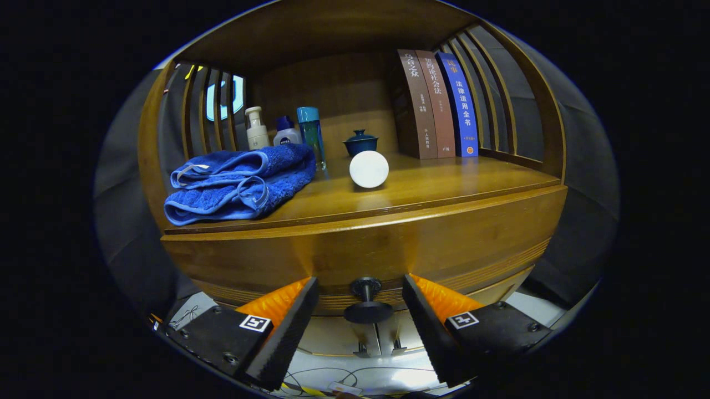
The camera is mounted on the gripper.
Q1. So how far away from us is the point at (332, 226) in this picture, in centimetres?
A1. ~12.1cm

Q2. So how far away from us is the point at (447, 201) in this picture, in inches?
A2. ~4.9in

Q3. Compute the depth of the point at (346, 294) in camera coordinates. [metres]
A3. ~0.139m

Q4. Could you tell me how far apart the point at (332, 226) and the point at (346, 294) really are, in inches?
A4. ~2.9in

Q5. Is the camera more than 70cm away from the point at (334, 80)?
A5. no

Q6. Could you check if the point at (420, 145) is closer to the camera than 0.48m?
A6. yes

